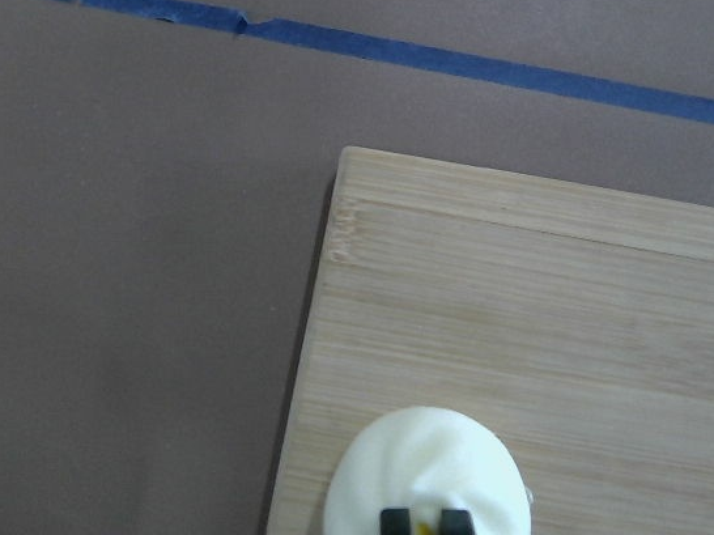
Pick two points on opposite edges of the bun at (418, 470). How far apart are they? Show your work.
Real size ≈ 5.4 cm
Edges: (336, 470), (518, 470)
Size in the image = 518 - 336 = 182 px
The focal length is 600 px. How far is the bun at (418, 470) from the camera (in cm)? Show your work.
Distance = focal length · real size / size in the image = 600 · 5.4 / 182 = 17.8 cm
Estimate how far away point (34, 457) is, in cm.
20.2
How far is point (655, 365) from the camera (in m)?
0.199
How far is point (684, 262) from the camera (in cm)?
20.7
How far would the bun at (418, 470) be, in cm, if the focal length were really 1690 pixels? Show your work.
Distance = focal length · real size / size in the image = 1690 · 5.4 / 182 = 50.1 cm
